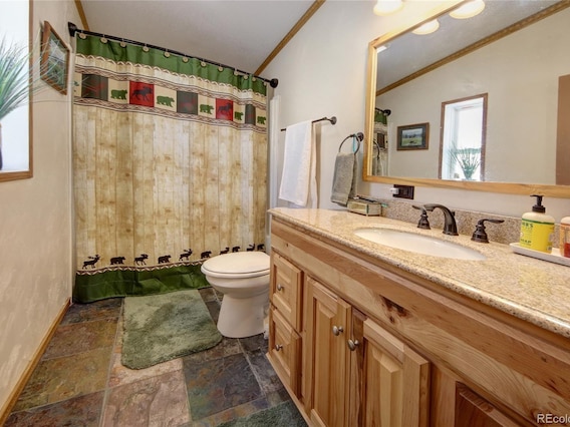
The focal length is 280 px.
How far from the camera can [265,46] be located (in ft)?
8.07

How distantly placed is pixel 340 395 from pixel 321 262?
42 centimetres

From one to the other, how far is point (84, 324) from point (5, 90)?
1442mm

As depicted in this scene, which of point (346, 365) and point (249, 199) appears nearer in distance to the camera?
point (346, 365)

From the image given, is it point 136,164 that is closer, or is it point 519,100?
point 519,100

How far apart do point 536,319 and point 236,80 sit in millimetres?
2664

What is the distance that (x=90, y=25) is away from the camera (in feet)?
7.19

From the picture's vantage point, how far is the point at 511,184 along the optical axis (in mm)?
927

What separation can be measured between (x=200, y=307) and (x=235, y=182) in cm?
112

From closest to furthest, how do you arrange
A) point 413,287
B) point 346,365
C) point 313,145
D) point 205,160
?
point 413,287, point 346,365, point 313,145, point 205,160

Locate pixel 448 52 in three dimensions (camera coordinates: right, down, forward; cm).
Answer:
(66, -65, 114)

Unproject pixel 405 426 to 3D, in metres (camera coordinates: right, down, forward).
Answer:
(0.28, 0.49, 0.65)

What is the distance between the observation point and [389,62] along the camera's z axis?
139 cm

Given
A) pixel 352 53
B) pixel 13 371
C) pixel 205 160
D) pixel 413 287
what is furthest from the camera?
pixel 205 160

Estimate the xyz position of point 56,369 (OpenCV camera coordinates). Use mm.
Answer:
(-1162, 793, 1401)

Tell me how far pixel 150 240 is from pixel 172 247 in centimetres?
18

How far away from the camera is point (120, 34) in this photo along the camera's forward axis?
2307 millimetres

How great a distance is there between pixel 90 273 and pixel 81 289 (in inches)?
5.1

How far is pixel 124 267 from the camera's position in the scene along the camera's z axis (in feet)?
7.32

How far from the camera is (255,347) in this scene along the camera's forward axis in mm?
1679

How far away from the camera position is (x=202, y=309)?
82.7 inches

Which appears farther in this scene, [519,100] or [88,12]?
[88,12]

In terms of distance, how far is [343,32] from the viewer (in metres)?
1.67
